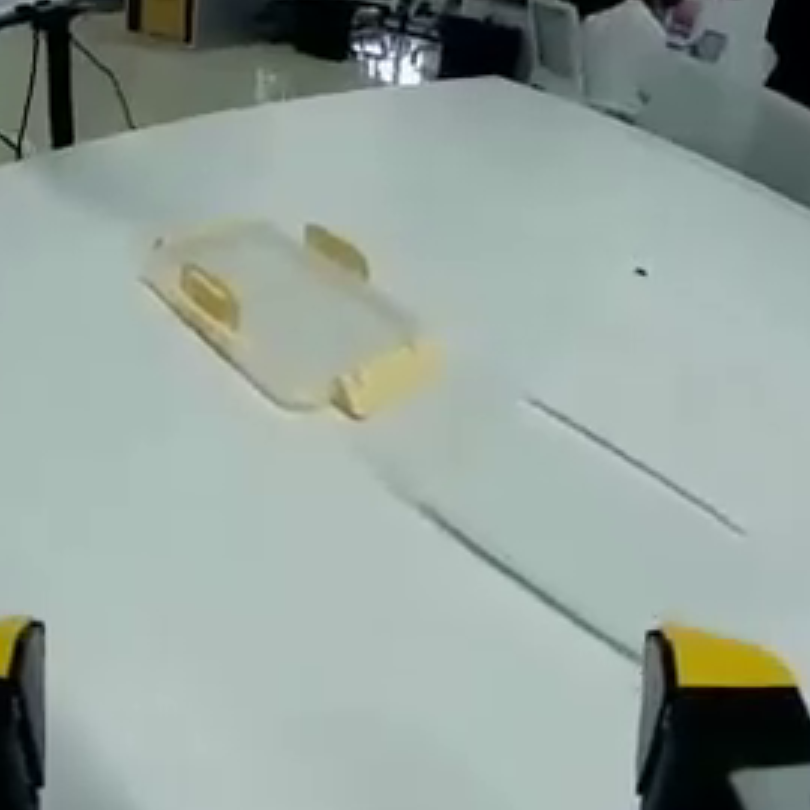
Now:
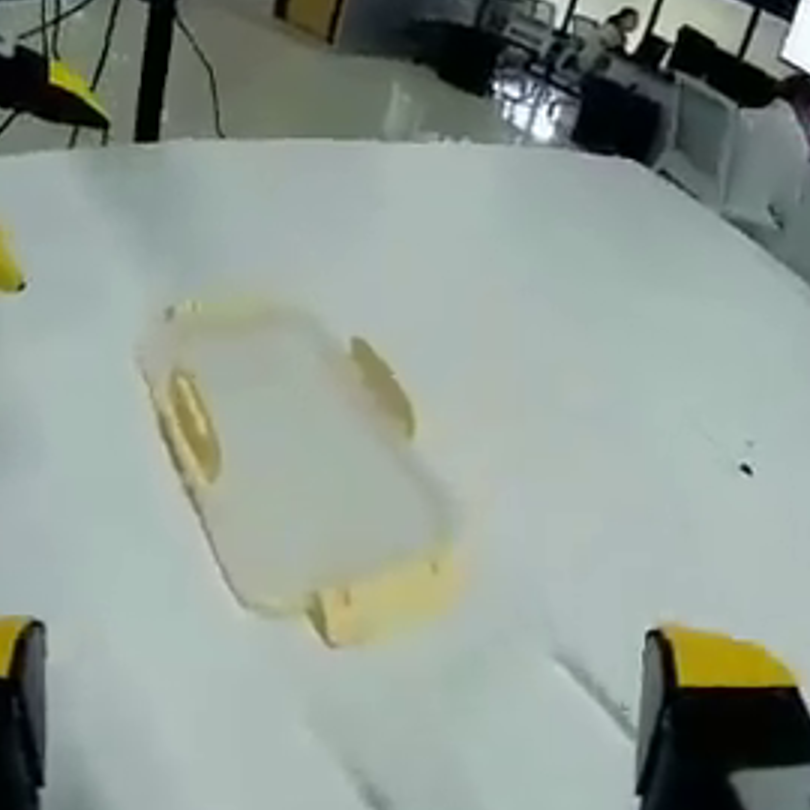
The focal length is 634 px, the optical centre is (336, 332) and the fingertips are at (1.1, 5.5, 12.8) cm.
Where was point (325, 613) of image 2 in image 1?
[347, 394]
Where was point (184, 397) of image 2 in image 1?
[197, 282]
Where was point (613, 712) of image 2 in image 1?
[586, 434]
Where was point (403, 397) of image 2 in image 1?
[357, 254]
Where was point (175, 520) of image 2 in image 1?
[213, 368]
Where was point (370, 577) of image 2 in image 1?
[369, 363]
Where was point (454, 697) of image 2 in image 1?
[460, 436]
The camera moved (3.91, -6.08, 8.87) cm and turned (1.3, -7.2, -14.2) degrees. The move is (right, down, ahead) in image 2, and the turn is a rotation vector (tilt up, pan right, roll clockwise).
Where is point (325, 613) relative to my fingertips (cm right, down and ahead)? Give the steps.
Match in image 1: (347, 394)
Lens distortion: too large to triangulate
Estimated depth ~ 21.8 cm
Right of the camera ~ -0.4 cm
Down from the camera ~ 10.4 cm
Offset = (right, down, depth) - fingertips = (-0.4, 10.4, 21.8) - (1.1, 5.5, 12.8) = (-1.5, 4.9, 9.0) cm
Between the fingers? no
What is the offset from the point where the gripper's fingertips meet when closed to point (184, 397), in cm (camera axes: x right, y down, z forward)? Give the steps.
Match in image 1: (197, 282)
Lens distortion: small
Without the rotation = (197, 282) rotated by (-1.3, 7.2, 14.2) degrees = (292, 275)
Parallax in y = 275 - 397 = -122 px
Pixels from centre = 275 - 332 = -57 px
Depth = (focal length * move down - pixels from centre * move ahead) / parallax = (634 * (-6.08) - (-57) * 8.87) / (-122) = (-3854.72 - (-505.59)) / (-122) = -3349.13 / (-122) = 27.5 cm
Right of the camera ~ -6.7 cm
Down from the camera ~ 2.9 cm
Offset = (right, down, depth) - fingertips = (-6.7, 2.9, 27.5) - (1.1, 5.5, 12.8) = (-7.8, -2.6, 14.7) cm
Between the fingers? no
